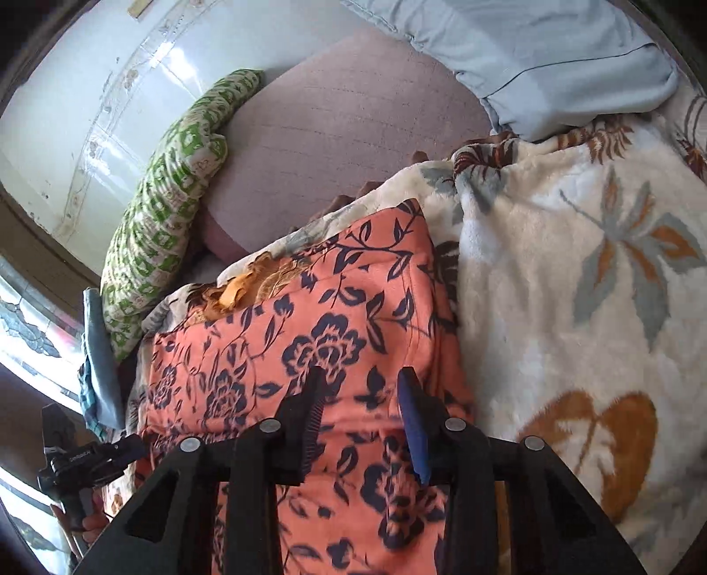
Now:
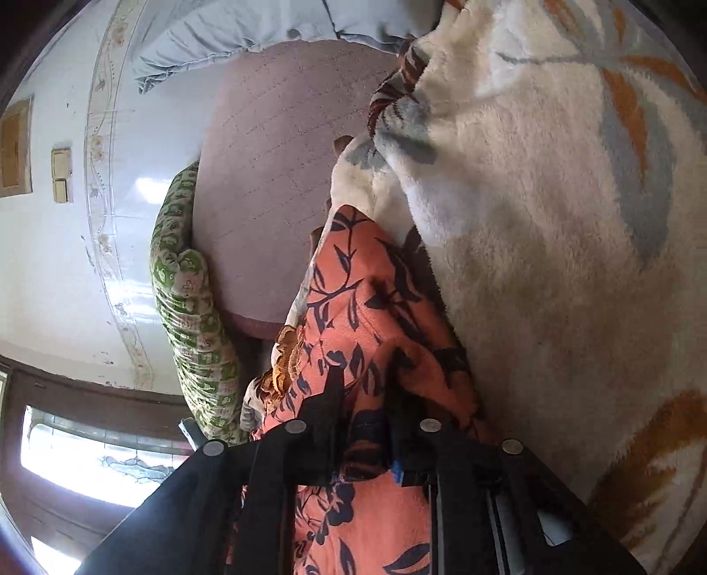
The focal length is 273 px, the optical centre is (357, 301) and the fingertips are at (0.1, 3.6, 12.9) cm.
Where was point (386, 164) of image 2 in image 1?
[453, 195]
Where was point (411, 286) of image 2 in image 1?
[439, 273]
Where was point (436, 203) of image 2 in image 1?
[482, 238]
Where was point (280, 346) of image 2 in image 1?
[255, 265]
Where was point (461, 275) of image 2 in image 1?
[478, 283]
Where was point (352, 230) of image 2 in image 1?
[415, 218]
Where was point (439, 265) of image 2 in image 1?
[466, 271]
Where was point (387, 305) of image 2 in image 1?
[428, 276]
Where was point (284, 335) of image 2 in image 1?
[263, 258]
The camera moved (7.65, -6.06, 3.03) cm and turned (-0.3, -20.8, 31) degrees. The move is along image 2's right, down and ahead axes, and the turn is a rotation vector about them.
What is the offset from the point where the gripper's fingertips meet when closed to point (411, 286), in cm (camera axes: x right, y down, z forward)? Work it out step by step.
In image 1: (439, 273)
Lens distortion: small
Without the rotation = (439, 273) rotated by (0.3, 20.8, -31) degrees = (526, 191)
Parallax in x = 526 - 411 = 115 px
Pixels from centre = 526 - 357 = 169 px
Depth = (focal length * move right - pixels from centre * move ahead) / parallax = (273 * 7.65 - 169 * 3.03) / 115 = (2088.45 - 512.07) / 115 = 1576.38 / 115 = 13.7 cm
Right of the camera = (x - centre x) * depth / focal length = (411 - 357) * 13.7 / 273 = 2.7 cm
Down from the camera = (y - centre y) * depth / focal length = (286 - 301) * 13.7 / 273 = -0.8 cm
From the fingertips = (right, down, depth) - fingertips = (2.7, -0.8, 13.7) - (0.1, 3.6, 12.9) = (2.6, -4.4, 0.8) cm
Between the fingers? no
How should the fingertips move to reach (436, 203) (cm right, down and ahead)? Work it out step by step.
In image 1: (482, 238)
Lens distortion: small
Without the rotation = (482, 238) rotated by (0.3, 20.8, -31) degrees = (556, 121)
Parallax in x = 556 - 436 = 120 px
Pixels from centre = 556 - 357 = 199 px
Depth = (focal length * move right - pixels from centre * move ahead) / parallax = (273 * 7.65 - 199 * 3.03) / 120 = (2088.45 - 602.97) / 120 = 1485.48 / 120 = 12.4 cm
Right of the camera: about 3.9 cm
Down from the camera: about -4.8 cm
From the fingertips = (right, down, depth) - fingertips = (3.9, -4.8, 12.4) - (0.1, 3.6, 12.9) = (3.8, -8.4, -0.5) cm
Between the fingers? no
